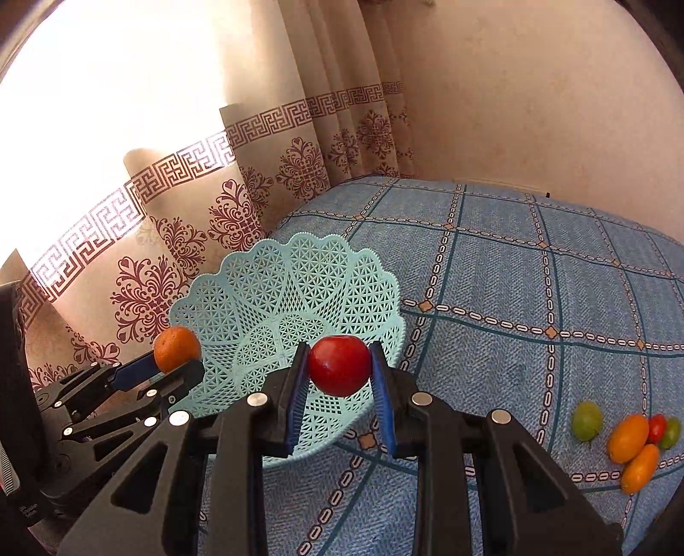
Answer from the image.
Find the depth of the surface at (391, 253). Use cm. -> 28.8
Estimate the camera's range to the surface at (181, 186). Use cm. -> 31.2
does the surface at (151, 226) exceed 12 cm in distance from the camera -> Yes
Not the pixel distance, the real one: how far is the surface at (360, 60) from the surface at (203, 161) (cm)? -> 49.4
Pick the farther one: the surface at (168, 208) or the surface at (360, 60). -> surface at (360, 60)
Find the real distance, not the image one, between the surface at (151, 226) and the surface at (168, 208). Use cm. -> 11.4
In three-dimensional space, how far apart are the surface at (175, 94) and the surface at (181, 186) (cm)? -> 13.7
